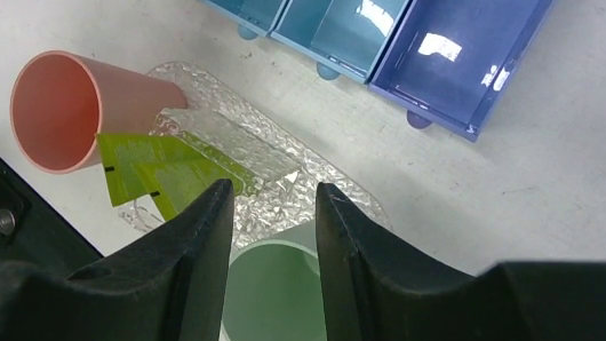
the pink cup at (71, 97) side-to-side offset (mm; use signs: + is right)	-171
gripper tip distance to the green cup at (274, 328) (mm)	190
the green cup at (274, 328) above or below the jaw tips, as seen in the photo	below
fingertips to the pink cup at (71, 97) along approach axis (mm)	182
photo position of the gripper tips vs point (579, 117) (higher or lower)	lower
